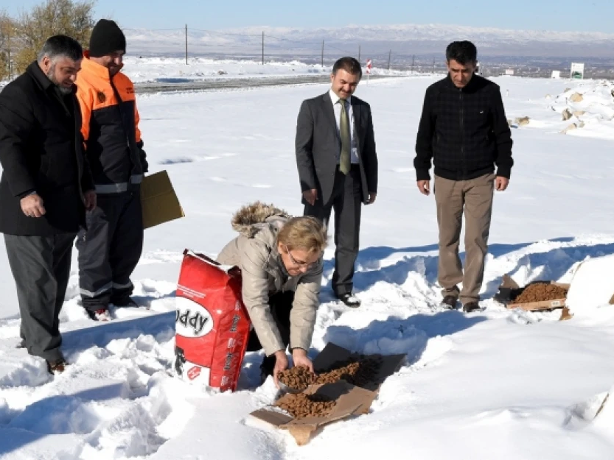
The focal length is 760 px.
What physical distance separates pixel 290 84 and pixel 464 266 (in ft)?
99.5

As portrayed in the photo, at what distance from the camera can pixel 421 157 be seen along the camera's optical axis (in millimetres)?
5575

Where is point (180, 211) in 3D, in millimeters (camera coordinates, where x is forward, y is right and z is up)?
(5269, -884, 128)

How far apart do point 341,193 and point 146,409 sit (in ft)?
7.96

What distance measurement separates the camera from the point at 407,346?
4632 mm

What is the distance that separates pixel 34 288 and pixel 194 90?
80.4ft

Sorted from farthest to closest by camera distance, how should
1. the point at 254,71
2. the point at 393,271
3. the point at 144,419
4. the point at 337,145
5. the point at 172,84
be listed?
the point at 254,71, the point at 172,84, the point at 393,271, the point at 337,145, the point at 144,419

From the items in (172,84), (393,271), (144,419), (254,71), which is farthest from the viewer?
(254,71)

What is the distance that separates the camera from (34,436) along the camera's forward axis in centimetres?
327

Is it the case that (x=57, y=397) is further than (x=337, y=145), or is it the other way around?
(x=337, y=145)

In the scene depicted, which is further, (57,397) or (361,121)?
(361,121)

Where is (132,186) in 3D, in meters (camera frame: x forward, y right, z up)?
(5.05, -1.17, 0.29)

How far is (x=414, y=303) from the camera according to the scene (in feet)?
18.3

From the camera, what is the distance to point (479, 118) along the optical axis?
5.29 meters

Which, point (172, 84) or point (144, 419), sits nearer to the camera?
point (144, 419)

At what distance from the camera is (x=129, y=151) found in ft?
16.1

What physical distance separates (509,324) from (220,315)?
1944 millimetres

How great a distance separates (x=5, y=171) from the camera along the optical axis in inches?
152

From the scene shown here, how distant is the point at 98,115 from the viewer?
4.73m

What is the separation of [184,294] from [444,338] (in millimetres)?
1648

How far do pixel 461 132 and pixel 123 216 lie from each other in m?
2.39

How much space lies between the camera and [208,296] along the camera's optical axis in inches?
149

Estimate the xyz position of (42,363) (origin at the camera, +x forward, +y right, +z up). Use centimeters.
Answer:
(405, -143, -72)
